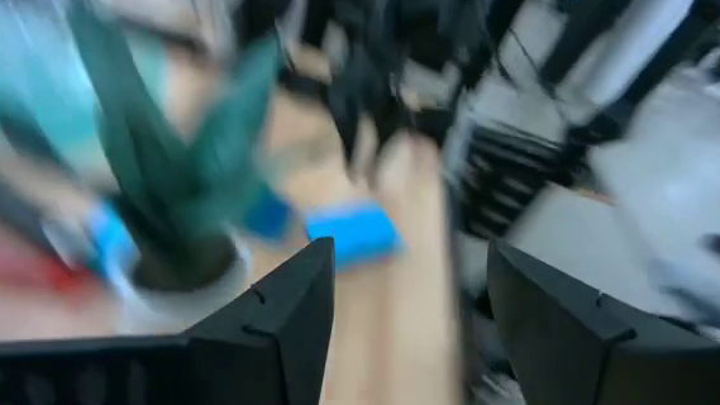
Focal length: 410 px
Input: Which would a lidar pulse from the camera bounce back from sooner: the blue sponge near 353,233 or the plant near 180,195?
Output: The plant.
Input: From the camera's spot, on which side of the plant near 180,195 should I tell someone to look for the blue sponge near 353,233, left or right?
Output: Right.
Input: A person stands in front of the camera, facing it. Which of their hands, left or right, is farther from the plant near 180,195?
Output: Left.
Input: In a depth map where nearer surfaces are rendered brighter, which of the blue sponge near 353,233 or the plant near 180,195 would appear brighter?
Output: The plant.
